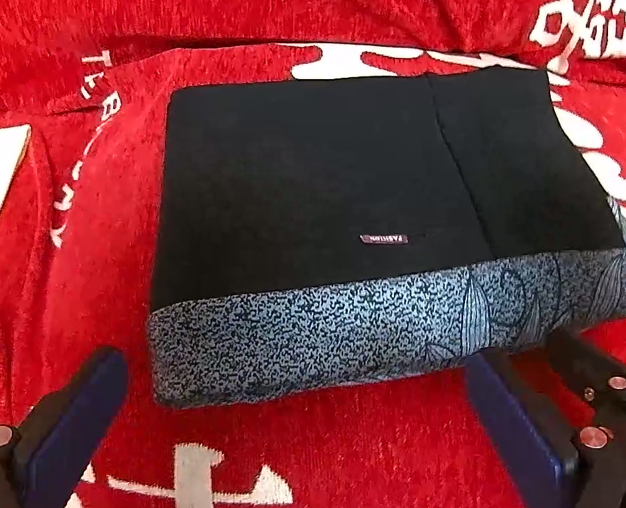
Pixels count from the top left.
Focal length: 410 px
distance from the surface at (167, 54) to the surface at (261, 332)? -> About 0.314 m.
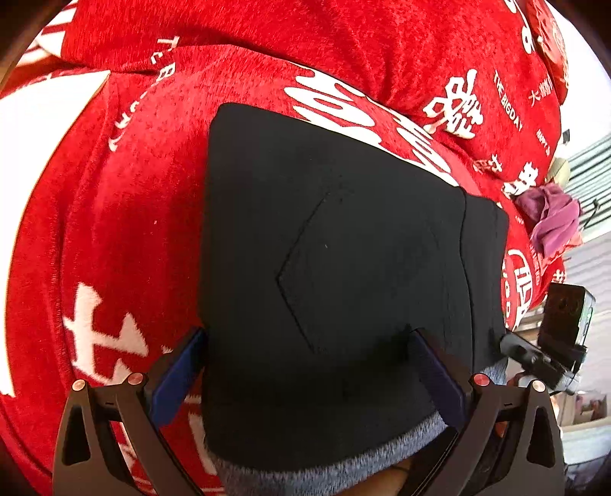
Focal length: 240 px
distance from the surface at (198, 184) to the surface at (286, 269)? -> About 0.102 m.
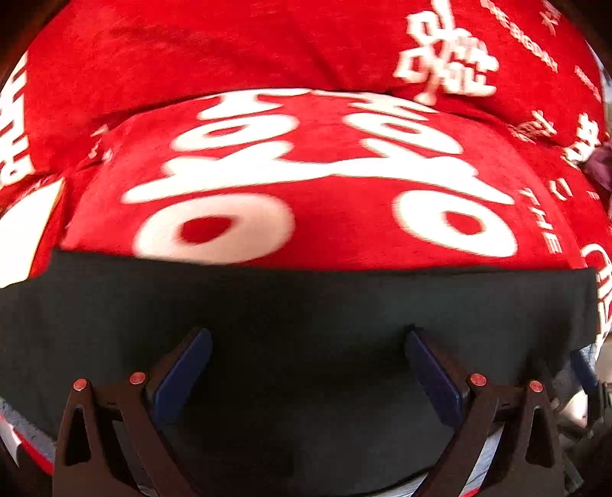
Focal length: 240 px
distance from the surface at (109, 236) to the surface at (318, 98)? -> About 0.291 m.
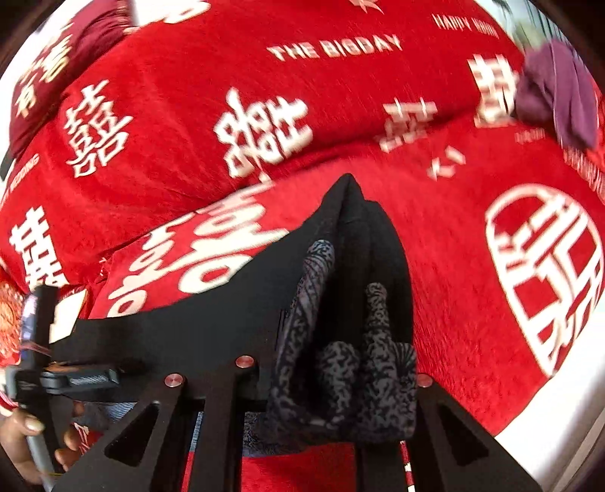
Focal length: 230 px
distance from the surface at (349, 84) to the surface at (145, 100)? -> About 0.437 m.
